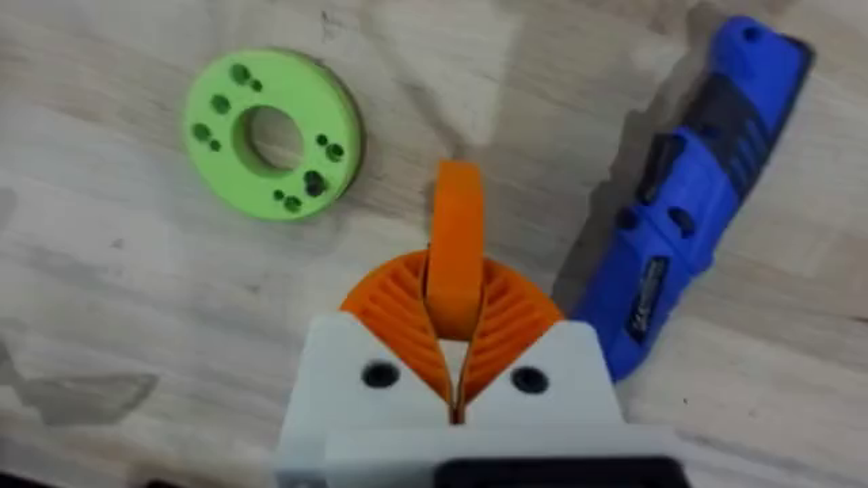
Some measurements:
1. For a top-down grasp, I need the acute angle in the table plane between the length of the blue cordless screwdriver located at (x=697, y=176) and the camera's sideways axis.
74°.
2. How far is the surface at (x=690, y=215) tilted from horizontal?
12°.
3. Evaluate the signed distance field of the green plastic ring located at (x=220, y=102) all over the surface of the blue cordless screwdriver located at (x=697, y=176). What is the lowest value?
5.4 inches.
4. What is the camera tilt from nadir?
25°.
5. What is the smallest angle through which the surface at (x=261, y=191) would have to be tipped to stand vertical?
89°.
